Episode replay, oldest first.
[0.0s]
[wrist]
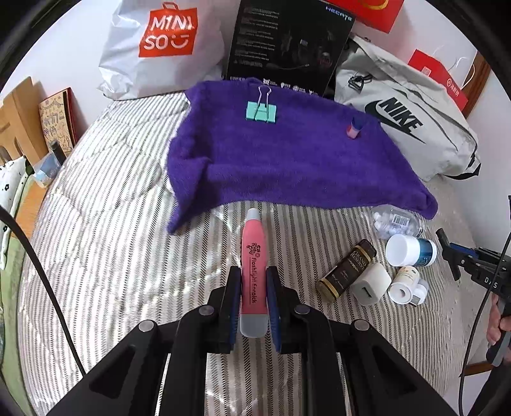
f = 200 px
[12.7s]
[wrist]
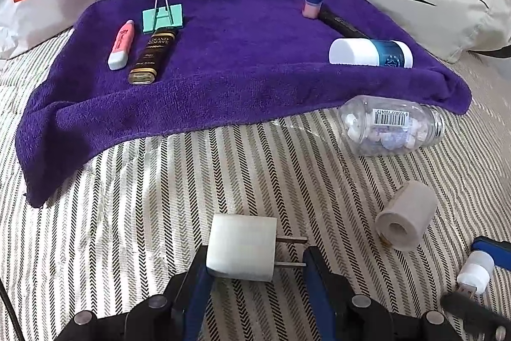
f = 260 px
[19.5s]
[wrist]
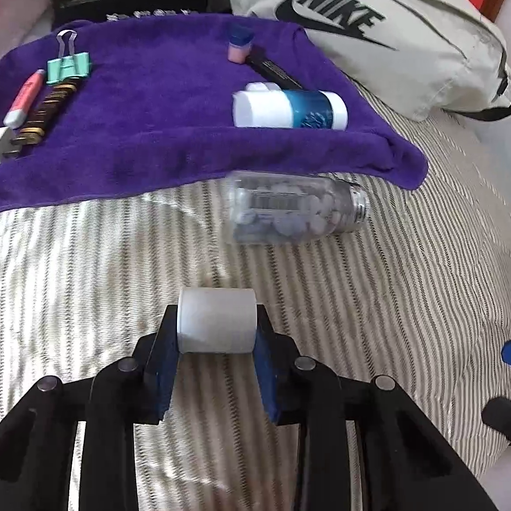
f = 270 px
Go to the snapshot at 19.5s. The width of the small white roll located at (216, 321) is 3 centimeters.
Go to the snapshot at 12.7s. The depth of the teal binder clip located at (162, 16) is 20 centimeters.
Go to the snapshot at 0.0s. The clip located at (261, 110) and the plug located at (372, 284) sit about 25 centimeters from each other.
